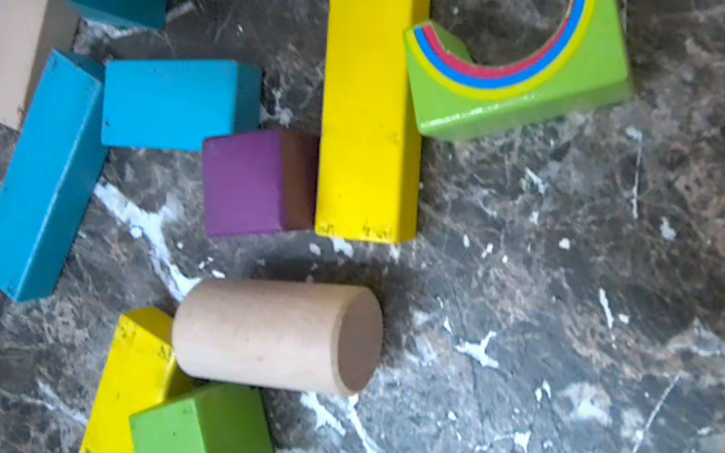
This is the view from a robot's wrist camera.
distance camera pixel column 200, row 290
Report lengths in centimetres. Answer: 20.7
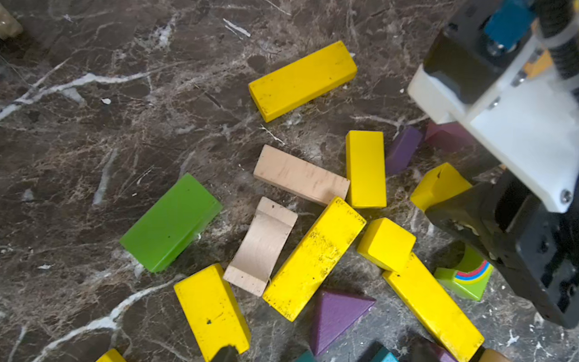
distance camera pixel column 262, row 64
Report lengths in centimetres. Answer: 27.2
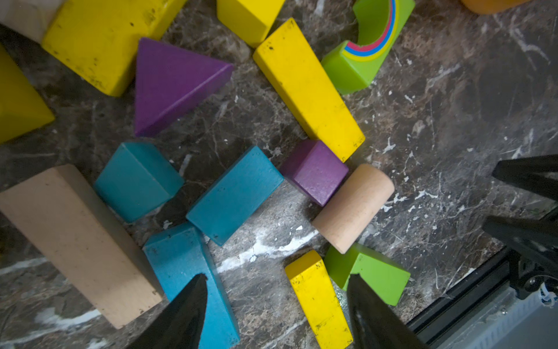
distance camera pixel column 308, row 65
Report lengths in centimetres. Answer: 12.3
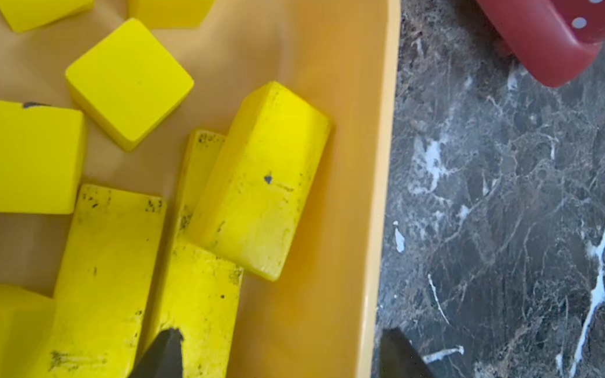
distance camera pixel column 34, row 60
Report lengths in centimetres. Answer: 13.5
